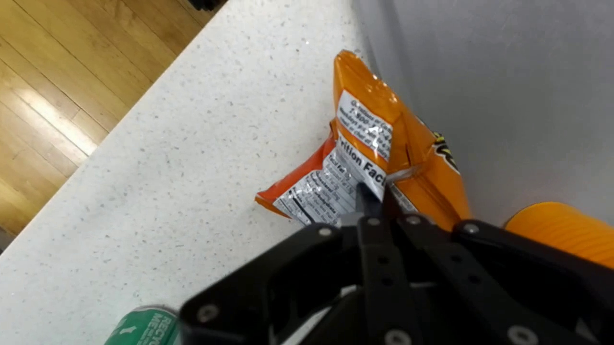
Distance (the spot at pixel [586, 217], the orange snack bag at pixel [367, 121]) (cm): 17.3
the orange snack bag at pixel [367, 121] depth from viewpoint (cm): 15.1
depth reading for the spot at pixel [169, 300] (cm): 28.1
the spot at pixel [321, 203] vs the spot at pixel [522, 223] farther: spot at pixel [522, 223]
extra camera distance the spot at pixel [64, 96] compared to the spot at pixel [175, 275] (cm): 85.9
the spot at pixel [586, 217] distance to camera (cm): 22.2
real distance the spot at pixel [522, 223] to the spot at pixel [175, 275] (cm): 25.2
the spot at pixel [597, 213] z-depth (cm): 24.3
